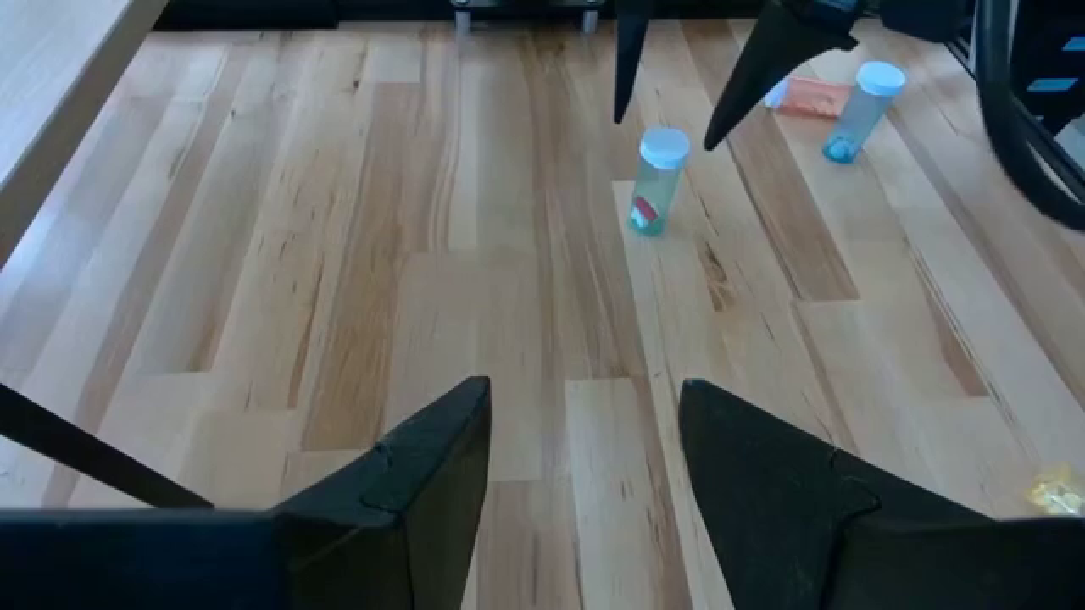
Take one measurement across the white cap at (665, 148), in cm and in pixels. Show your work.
Physical size ≈ 2.6 cm
Edges: (639, 148), (689, 148)
Size in the image = 689 − 639 = 50 px
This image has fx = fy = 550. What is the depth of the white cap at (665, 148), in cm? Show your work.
Depth = focal length × physical size / size in the image = 550 × 2.6 / 50 = 28.6 cm
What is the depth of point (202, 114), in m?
0.388
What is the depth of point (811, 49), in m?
0.255
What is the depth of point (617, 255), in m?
0.326
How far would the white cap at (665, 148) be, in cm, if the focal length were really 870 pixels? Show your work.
Depth = focal length × physical size / size in the image = 870 × 2.6 / 50 = 45.2 cm
